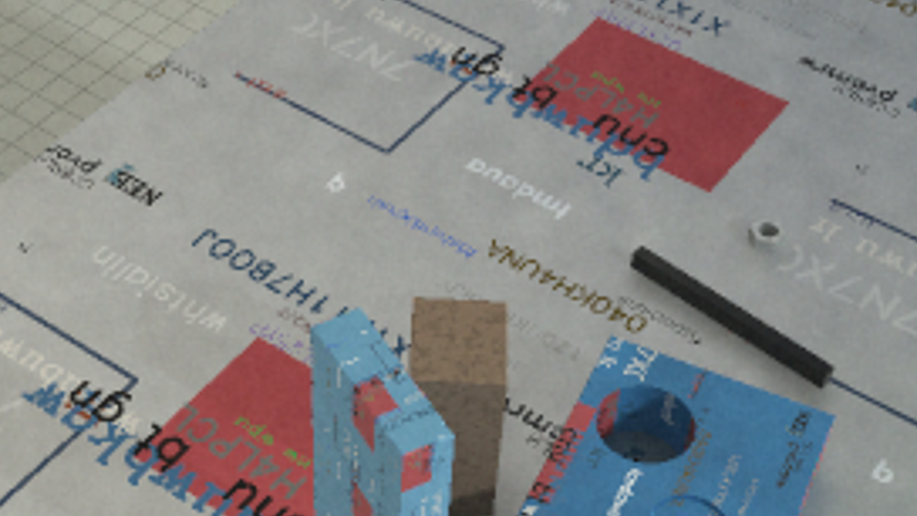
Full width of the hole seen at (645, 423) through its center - 5 cm
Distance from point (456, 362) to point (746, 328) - 23 cm
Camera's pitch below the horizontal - 46°
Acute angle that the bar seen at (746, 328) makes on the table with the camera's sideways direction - 42°
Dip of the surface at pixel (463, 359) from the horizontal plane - 0°
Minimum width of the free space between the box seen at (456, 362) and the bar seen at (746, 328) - 16 cm
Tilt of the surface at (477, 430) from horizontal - 90°
